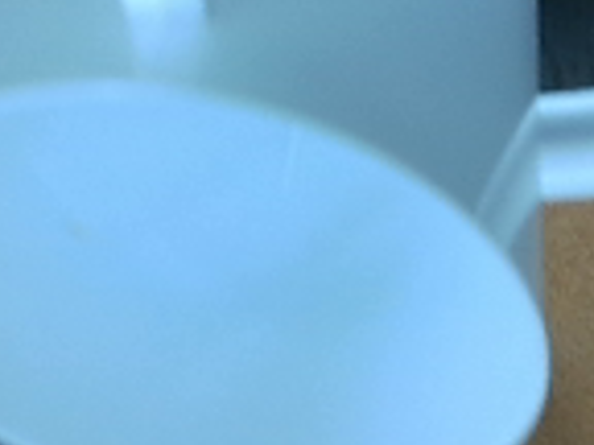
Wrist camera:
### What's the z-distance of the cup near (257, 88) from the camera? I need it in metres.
Around 0.105 m.

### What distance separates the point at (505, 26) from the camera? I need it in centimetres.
Its depth is about 13.2 cm.

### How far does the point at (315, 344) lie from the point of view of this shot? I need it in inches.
The depth is 6.3 in.

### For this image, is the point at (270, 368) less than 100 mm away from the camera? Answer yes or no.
no

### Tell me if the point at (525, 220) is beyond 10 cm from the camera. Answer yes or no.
yes

